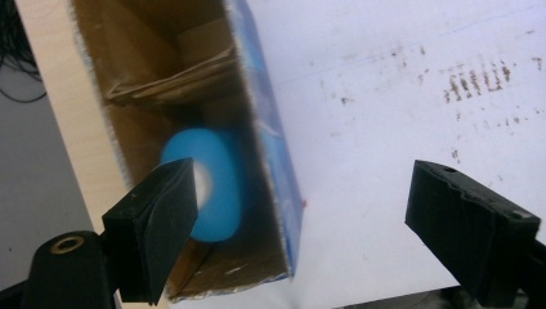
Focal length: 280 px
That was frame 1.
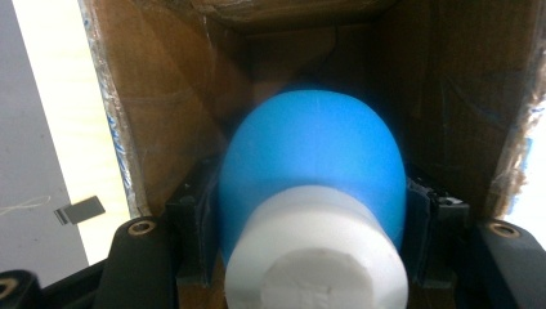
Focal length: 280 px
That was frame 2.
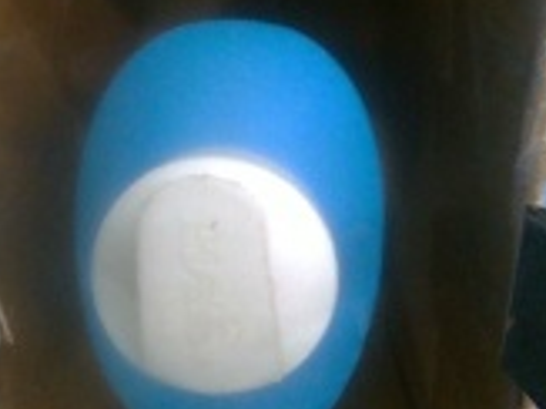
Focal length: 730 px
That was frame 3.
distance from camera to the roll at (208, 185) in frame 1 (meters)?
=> 0.180 m
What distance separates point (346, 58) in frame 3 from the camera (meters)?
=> 0.275 m
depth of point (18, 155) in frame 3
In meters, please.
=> 0.144 m
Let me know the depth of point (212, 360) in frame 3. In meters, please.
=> 0.112 m
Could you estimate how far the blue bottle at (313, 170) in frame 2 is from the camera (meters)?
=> 0.071 m
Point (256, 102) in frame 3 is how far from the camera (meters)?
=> 0.113 m
